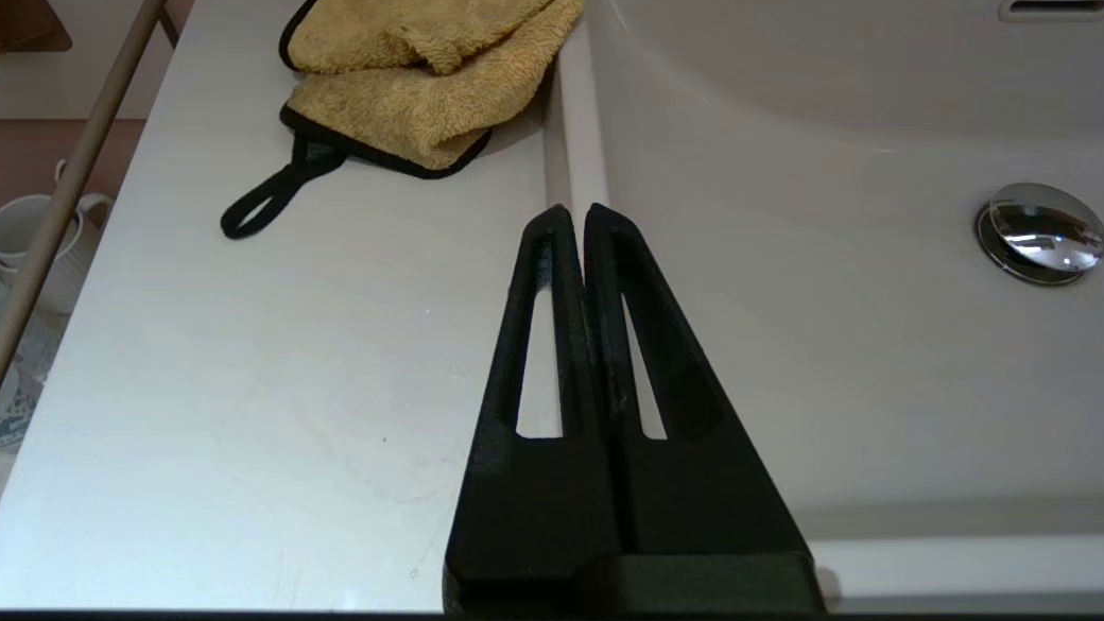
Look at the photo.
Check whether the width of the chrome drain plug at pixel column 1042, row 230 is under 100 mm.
Yes

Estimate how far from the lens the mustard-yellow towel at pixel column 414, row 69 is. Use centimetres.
33.9 cm

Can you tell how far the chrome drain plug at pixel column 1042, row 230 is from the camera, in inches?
15.7 in

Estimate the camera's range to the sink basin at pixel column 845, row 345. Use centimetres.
36.0 cm

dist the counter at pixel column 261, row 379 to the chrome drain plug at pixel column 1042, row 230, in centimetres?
43.6 cm

